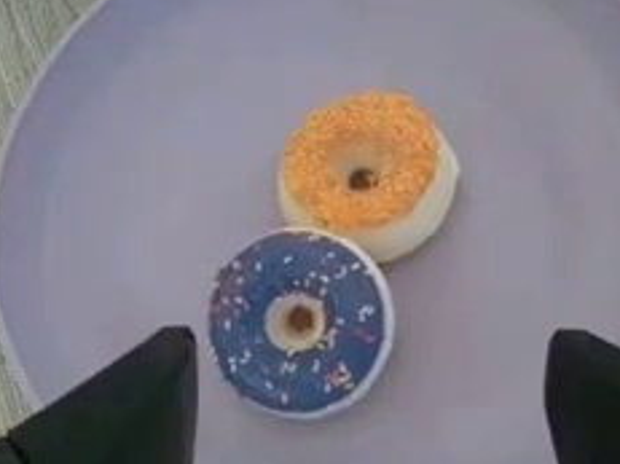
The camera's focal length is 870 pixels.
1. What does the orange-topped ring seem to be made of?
It looks like soft foam or a similar material, made to resemble a donut.
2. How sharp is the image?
slightly blurry and soft
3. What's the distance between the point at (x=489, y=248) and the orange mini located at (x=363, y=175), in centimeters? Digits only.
4.1
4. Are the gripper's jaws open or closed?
open
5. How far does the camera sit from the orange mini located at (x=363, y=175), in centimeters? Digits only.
24.2
